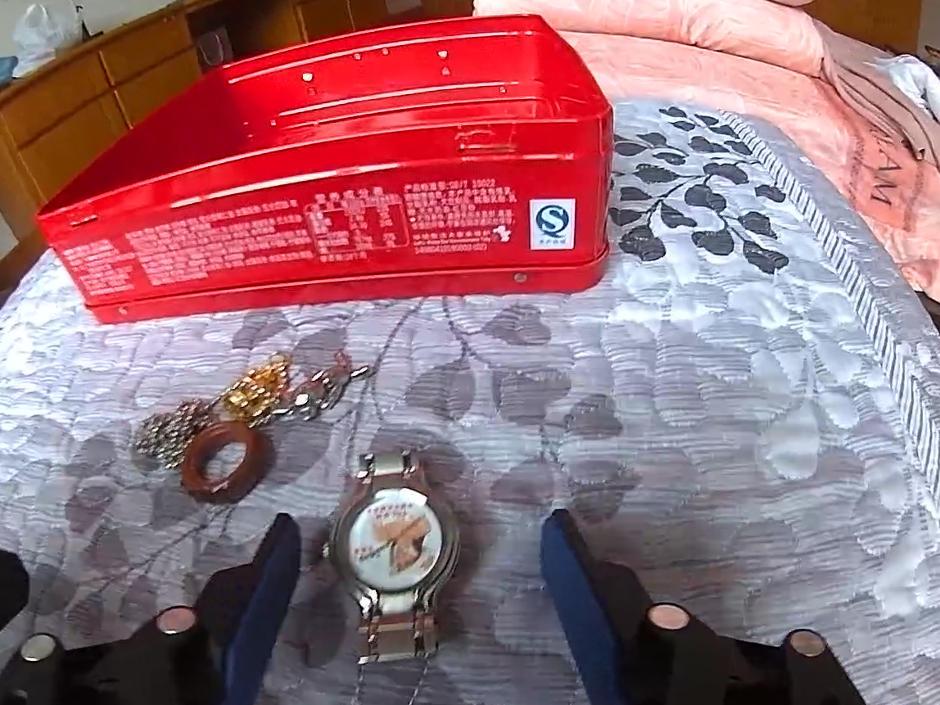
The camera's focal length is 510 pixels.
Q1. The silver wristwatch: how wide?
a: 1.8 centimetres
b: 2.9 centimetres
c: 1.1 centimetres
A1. b

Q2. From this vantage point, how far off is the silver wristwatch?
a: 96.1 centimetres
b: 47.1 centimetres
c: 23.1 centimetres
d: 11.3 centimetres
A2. d

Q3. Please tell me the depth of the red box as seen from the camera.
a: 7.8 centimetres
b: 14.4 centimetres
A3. b

